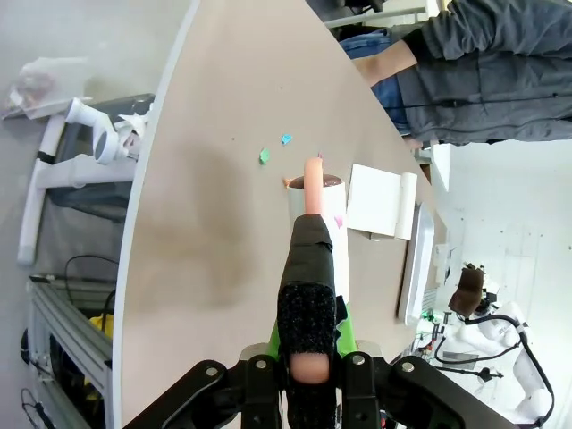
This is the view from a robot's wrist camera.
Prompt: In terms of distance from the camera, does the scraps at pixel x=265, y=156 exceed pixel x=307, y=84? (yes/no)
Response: no

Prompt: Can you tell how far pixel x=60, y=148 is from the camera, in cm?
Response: about 83.7 cm

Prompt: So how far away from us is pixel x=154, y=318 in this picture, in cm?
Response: about 22.4 cm

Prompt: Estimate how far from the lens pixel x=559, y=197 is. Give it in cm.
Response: about 309.5 cm

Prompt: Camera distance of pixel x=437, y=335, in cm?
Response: about 209.3 cm

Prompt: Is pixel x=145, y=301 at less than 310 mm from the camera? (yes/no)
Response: yes

